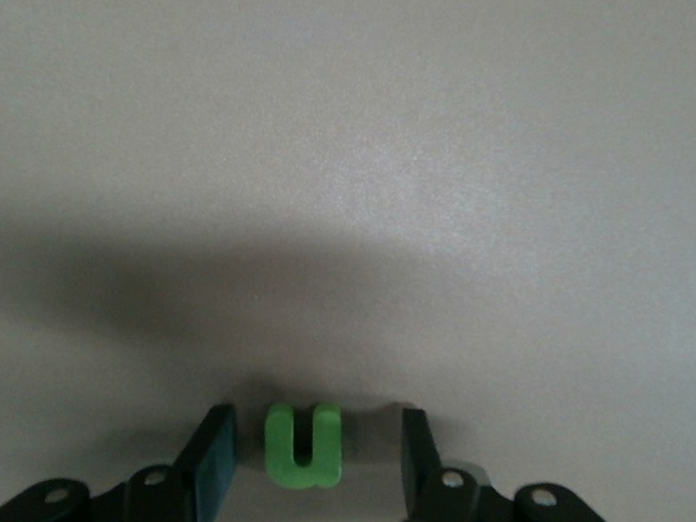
**Question:** What's the distance between the surface at (324, 42) and the surface at (512, 363)?
**Answer:** 4.7 in

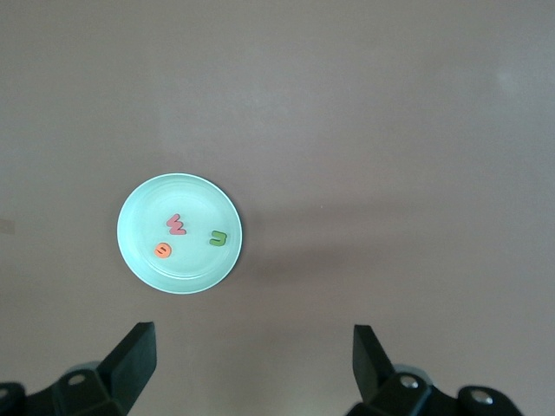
**Question:** What's the distance between the surface at (26, 151) and the surface at (395, 40)?
**Answer:** 23.9 in

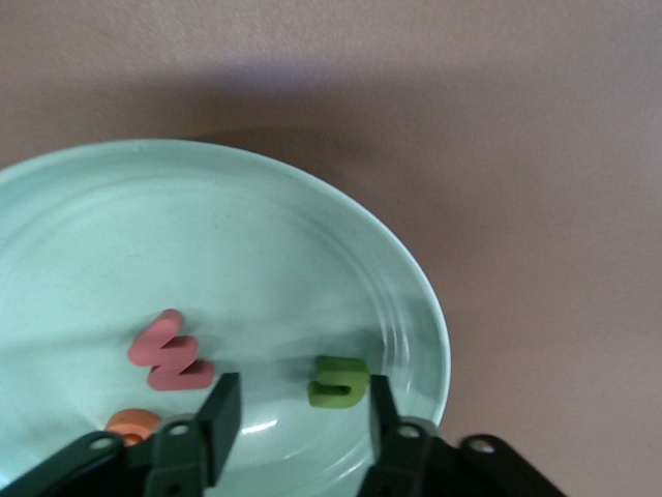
**Question:** What's the distance between the surface at (570, 405) and the surface at (156, 134)?
**Answer:** 9.0 in

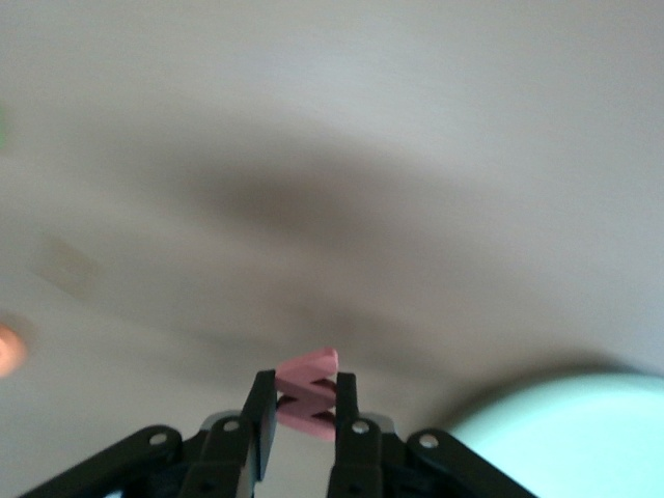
**Question:** What's the distance between the surface at (323, 395) and the surface at (294, 38)?
**Answer:** 5.7 in

